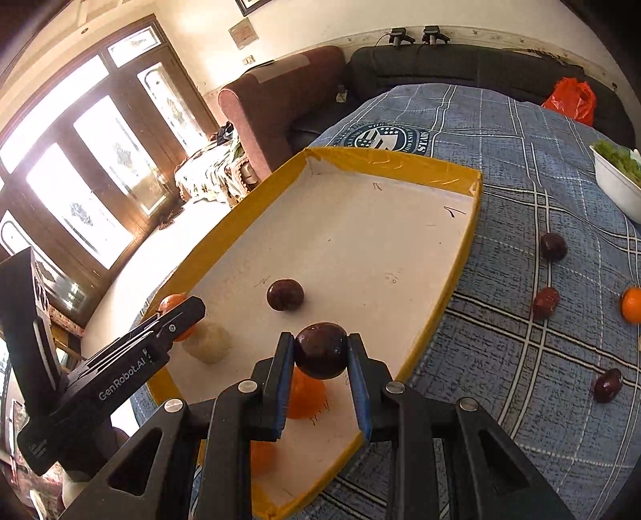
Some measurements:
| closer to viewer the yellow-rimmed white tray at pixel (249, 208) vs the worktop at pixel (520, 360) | worktop |
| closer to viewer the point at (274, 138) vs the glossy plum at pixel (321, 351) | glossy plum at pixel (321, 351) |
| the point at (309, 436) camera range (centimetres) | 13.9 |
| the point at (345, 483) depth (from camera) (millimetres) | 115 |
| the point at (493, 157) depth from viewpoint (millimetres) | 232 |
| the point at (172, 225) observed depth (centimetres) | 225.5 |
